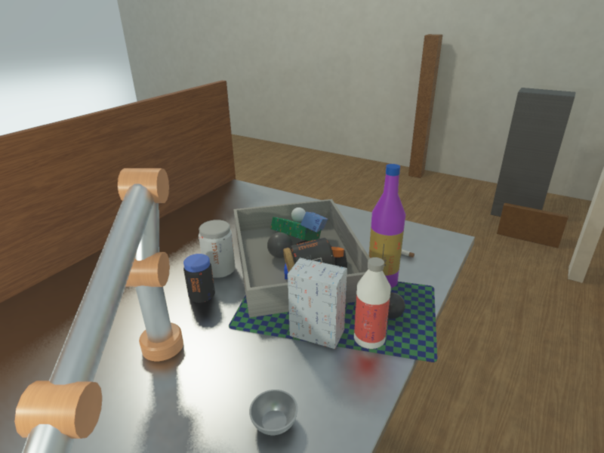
Could you check if the jar at <309, 252> is closer to the camera than 240 cm? Yes or no? -> Yes.
I want to know how far the bottle at <388, 226> is from the spot at pixel <356, 263>. -> 18.7 cm.
distance from camera to the spot at pixel <356, 263>? -> 110.4 cm.
What's the depth to the bottle at <388, 226>? -> 95.2 cm.
